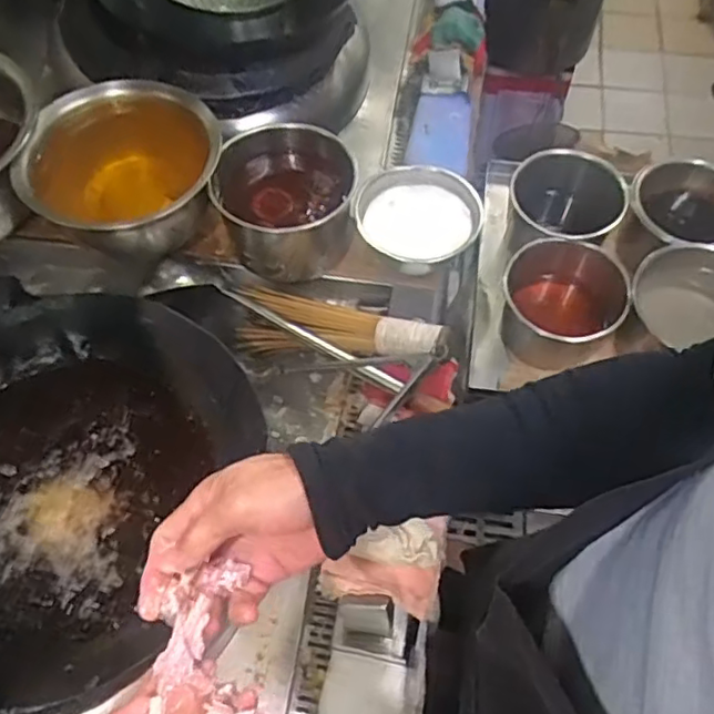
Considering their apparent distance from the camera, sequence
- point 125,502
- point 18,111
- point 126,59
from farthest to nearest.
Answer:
point 126,59
point 18,111
point 125,502

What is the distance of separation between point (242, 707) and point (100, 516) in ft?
1.298

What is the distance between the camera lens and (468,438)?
0.461m

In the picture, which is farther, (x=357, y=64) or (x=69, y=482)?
(x=357, y=64)

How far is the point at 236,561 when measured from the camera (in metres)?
0.458

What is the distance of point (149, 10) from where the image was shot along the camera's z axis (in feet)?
3.483

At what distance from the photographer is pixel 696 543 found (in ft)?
1.018

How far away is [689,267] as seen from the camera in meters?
0.883

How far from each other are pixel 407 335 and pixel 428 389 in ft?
0.265

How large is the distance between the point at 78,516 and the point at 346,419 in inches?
13.63

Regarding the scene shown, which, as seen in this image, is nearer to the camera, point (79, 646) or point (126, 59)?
point (79, 646)

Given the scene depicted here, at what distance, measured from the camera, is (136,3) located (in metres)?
1.070

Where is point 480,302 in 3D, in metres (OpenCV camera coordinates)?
(0.175, -0.078, 0.964)

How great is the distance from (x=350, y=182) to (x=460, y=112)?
25.6cm

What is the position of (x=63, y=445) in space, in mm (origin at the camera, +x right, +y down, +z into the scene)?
(-341, 102, 792)

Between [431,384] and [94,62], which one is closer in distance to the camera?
[431,384]

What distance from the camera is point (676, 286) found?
0.913 metres

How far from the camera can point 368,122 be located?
124.6 cm

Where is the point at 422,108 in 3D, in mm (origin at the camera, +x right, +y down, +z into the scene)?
(103, -388, 1064)

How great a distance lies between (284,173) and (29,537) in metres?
0.567

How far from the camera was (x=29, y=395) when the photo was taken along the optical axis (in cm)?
80.9

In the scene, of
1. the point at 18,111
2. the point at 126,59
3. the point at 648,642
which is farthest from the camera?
the point at 126,59

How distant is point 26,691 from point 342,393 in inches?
19.11
